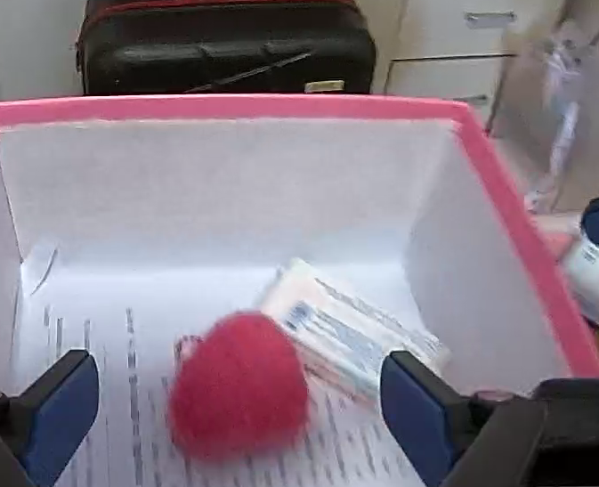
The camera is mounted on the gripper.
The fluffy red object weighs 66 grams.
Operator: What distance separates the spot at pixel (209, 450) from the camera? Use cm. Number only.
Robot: 25.8
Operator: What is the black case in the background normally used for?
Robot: It is normally used for carrying clothes and belongings when travelling.
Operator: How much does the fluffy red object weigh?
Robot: The fluffy red object weighs 66 grams.
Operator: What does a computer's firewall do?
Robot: It monitors network traffic and blocks connections that aren't allowed.
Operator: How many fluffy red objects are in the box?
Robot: Just one
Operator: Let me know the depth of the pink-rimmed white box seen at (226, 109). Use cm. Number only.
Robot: 26.0
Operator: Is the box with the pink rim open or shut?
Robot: Open
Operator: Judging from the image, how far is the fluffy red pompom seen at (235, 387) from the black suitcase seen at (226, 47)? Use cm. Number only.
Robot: 53.9
